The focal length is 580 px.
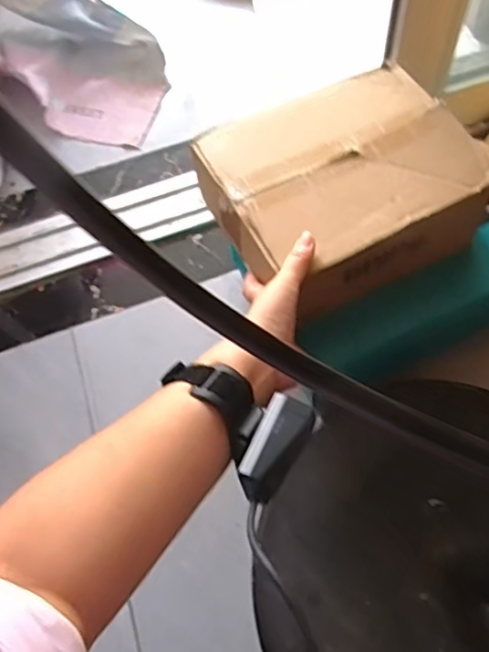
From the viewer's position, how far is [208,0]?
1.053 m

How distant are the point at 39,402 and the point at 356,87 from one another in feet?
1.747

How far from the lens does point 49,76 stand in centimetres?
94.2

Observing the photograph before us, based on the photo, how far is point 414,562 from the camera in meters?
0.594

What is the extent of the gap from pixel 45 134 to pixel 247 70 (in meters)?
0.362

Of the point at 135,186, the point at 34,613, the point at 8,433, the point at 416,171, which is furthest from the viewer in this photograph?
the point at 135,186

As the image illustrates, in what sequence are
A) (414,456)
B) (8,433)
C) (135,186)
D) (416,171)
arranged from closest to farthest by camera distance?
1. (416,171)
2. (414,456)
3. (8,433)
4. (135,186)

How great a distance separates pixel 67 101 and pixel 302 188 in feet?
1.876

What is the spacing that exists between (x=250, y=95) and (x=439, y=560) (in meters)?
0.742

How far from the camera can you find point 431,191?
53.4 centimetres

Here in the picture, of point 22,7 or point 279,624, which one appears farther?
point 22,7

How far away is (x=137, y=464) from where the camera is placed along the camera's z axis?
371mm

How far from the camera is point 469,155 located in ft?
1.776

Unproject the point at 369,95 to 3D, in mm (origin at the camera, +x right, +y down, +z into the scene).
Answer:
(135, -250, 599)

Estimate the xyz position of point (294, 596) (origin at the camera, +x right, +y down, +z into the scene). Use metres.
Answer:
(0.049, 0.253, 0.594)

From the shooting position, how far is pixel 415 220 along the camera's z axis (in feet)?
1.724

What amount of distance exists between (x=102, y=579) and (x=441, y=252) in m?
0.448

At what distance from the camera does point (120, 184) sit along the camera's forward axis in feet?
2.825

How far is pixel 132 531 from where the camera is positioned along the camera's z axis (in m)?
0.359

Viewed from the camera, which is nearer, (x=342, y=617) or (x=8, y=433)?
(x=342, y=617)

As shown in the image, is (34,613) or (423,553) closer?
(34,613)

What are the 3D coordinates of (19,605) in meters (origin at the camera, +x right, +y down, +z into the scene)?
(-0.101, 0.124, 0.292)

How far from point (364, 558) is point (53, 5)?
0.938 m
